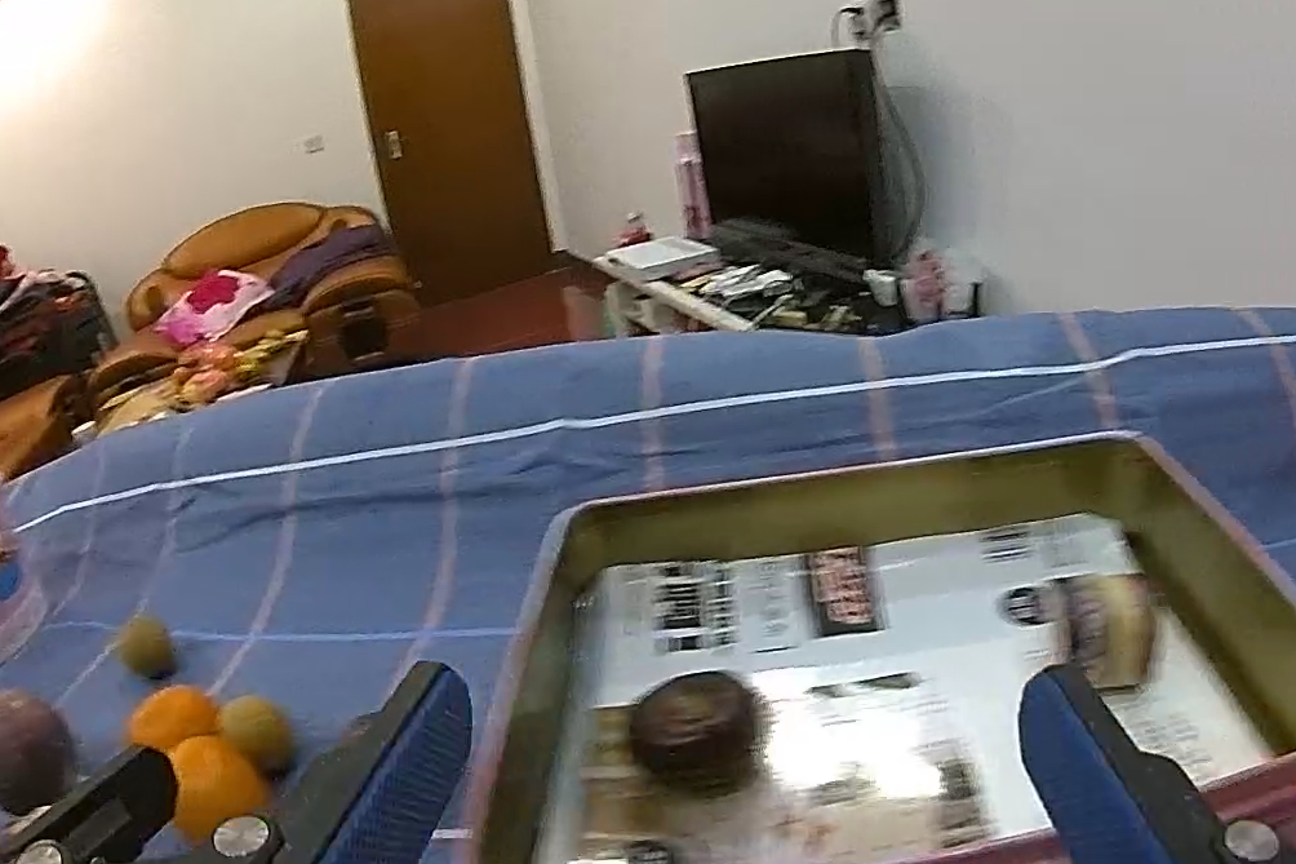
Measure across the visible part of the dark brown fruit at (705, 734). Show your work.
Real size ≈ 3.5 cm
Edge pixels: (627, 734), (763, 734)
Apparent size = 763 - 627 = 136 px
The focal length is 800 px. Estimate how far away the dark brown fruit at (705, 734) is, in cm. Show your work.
Distance from the camera = focal length × real size / apparent size = 800 × 3.5 / 136 = 20.6 cm
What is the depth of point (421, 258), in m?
4.051
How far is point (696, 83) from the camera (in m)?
1.954
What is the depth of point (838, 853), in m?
0.179
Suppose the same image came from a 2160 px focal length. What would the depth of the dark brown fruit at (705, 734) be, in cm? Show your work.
Distance from the camera = focal length × real size / apparent size = 2160 × 3.5 / 136 = 55.6 cm
